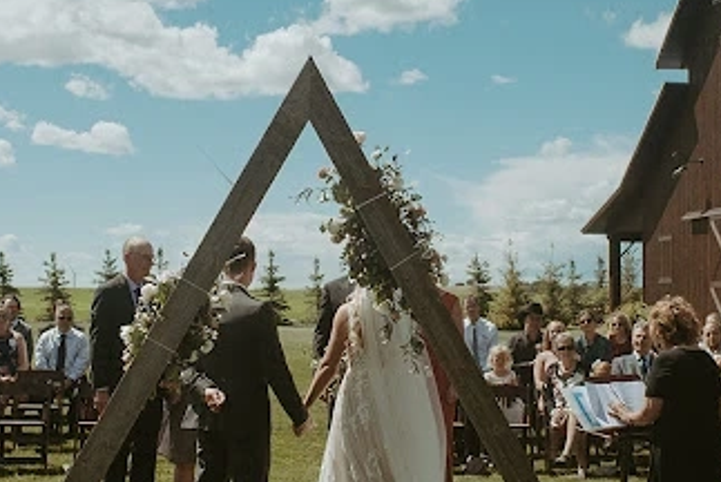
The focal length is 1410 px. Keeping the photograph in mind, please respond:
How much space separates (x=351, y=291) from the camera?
9.86 m

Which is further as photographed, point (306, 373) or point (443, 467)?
point (306, 373)

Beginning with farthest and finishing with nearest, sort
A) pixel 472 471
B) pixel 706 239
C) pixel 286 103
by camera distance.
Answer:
pixel 706 239, pixel 472 471, pixel 286 103

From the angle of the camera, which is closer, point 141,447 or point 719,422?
point 719,422

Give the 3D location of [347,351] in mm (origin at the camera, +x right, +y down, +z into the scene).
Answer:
(-87, 701, 8988)

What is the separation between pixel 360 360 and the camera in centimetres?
891

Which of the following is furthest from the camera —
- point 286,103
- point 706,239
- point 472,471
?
point 706,239

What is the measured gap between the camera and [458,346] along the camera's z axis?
7.65 m

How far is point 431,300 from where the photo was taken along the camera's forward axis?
7.63 metres

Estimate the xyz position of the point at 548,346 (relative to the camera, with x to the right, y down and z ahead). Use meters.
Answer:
(2.31, 1.31, 17.56)

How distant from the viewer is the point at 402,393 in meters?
8.90

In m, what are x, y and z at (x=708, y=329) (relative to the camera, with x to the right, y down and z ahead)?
(3.37, 0.85, 13.80)

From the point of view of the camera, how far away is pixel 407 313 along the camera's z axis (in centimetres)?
896

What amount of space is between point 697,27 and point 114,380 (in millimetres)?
22753

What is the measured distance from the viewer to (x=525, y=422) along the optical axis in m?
15.2

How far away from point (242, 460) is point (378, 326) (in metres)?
1.23

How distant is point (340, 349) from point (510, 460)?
1848 mm

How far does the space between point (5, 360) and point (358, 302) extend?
11.0m

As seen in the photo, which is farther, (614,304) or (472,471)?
(614,304)

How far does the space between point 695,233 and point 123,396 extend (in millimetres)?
24400

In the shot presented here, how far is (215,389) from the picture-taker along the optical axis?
833cm

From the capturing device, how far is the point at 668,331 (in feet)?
27.2

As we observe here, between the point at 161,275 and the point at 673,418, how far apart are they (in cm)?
327
